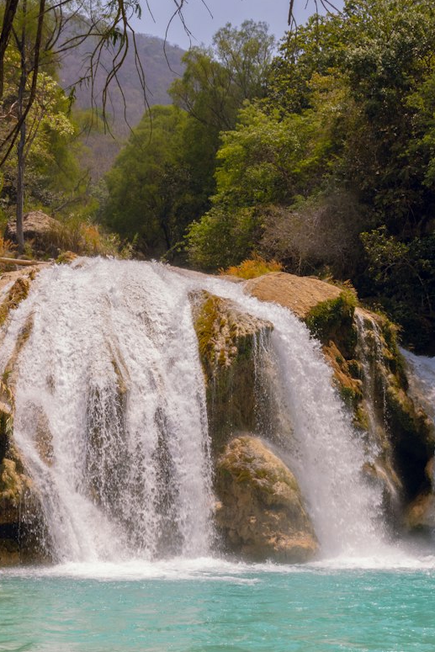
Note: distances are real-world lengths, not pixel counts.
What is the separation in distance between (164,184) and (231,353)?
2575 cm

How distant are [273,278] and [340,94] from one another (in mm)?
8647

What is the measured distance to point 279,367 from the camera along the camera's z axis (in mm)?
16398

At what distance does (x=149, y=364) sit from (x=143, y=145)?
23.2 metres

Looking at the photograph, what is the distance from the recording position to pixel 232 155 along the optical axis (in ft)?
95.8

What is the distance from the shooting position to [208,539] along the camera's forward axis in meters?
14.5

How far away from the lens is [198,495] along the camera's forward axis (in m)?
14.8

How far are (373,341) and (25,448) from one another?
7.16 metres

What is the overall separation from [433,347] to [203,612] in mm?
14121

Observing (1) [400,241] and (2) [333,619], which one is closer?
(2) [333,619]

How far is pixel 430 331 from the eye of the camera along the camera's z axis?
72.4 ft

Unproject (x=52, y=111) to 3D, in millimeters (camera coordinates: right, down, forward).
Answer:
(-4846, -6251, 29034)

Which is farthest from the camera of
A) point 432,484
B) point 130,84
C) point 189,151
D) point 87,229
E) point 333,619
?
point 189,151

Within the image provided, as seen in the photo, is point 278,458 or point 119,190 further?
point 119,190

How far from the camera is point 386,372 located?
1797 centimetres

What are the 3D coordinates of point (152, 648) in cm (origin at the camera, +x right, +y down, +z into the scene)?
(-52, 257, 748)

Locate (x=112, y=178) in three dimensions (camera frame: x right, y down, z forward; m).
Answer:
(-4.58, -6.35, 42.76)

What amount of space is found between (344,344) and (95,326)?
463cm

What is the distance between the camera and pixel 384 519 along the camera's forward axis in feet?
53.7

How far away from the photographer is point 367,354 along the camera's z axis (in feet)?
58.8

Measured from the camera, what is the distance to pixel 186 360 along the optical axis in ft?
53.0

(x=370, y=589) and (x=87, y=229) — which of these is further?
(x=87, y=229)

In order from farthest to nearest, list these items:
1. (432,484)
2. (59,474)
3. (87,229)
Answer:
(87,229) > (432,484) > (59,474)
